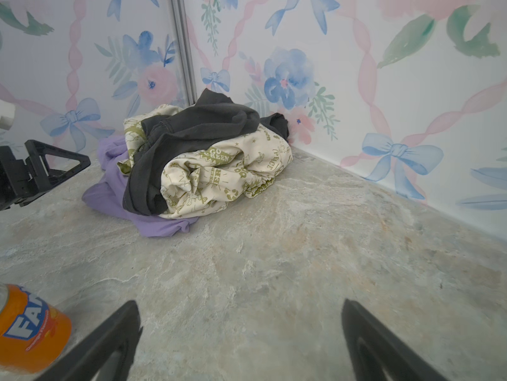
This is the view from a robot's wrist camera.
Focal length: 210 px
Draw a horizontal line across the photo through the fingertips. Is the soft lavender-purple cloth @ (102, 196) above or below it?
In the photo, the soft lavender-purple cloth @ (102, 196) is above the fingertips.

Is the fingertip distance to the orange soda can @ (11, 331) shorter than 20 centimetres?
nope

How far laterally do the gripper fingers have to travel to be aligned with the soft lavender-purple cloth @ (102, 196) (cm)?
Roughly 28 centimetres left for the soft lavender-purple cloth @ (102, 196).

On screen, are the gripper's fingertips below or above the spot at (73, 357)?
In the photo, the gripper's fingertips are above the spot at (73, 357).

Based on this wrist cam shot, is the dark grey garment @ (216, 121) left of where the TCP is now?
yep

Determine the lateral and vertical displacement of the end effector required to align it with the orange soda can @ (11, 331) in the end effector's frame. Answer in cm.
To line the gripper up with the orange soda can @ (11, 331) in its own frame, it should move 23 centimetres left and 13 centimetres down.

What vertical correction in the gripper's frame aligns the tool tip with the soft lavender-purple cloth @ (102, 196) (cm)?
The TCP, moving up or down in the gripper's own frame to center on the soft lavender-purple cloth @ (102, 196), needs to go 12 centimetres down.

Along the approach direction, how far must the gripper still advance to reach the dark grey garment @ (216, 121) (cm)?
I'd say 37 centimetres.

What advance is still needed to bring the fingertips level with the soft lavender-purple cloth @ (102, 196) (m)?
I'd say 0.32 metres.

